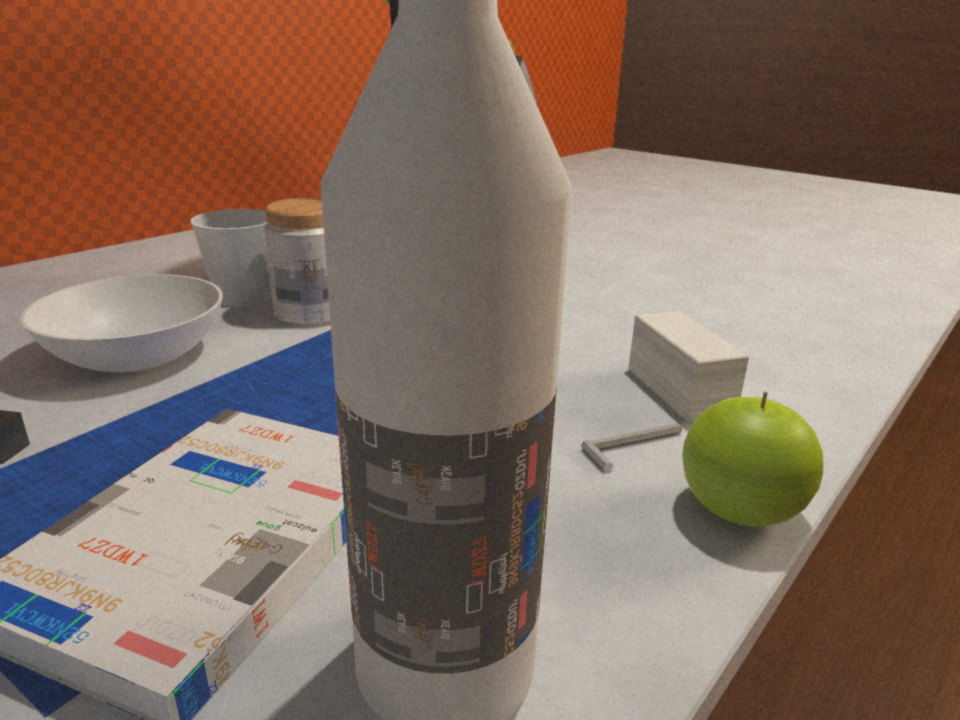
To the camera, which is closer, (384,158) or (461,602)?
(384,158)

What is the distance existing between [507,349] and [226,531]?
0.240 metres

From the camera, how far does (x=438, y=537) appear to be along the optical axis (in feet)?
0.854

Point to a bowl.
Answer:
(124,317)

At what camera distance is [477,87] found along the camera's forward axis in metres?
0.212

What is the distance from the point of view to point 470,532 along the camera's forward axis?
26.1 cm

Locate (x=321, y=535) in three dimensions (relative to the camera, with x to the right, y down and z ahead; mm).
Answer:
(-89, 98, 393)

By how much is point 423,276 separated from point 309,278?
505mm

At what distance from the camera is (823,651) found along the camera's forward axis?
1.285 metres

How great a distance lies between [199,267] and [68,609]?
61.9cm

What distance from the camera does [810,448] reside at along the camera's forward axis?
16.23 inches

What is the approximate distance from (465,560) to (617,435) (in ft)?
0.933

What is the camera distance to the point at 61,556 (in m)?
0.371

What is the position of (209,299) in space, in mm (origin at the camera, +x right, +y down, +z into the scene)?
(-262, -59, 680)

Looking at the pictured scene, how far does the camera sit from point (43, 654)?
1.075ft

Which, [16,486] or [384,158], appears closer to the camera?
[384,158]

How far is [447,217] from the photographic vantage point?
0.209 meters

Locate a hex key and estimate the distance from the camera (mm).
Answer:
(624, 440), 526 mm

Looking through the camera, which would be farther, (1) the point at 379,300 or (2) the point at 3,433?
(2) the point at 3,433
